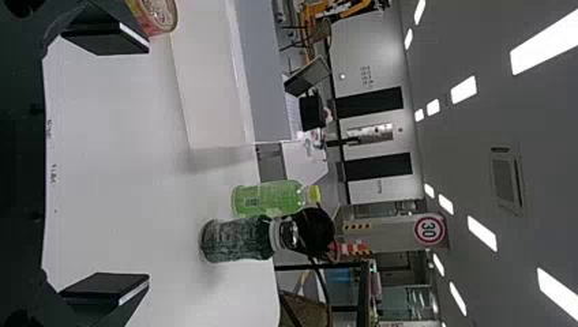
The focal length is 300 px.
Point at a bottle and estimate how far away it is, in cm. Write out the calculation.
Position in the image: (273, 199)
Endpoints: (232, 205), (319, 193)
Span in pixels = √((319 − 232)² + (205 − 193)²) = 88 px
Physical span ≈ 15.9 cm
Distance from the camera = focal length × physical span ÷ span in pixels = 300 × 15.9 ÷ 88 = 54.2 cm
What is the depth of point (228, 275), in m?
0.48
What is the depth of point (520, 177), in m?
3.42
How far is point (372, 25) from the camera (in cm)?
728.4
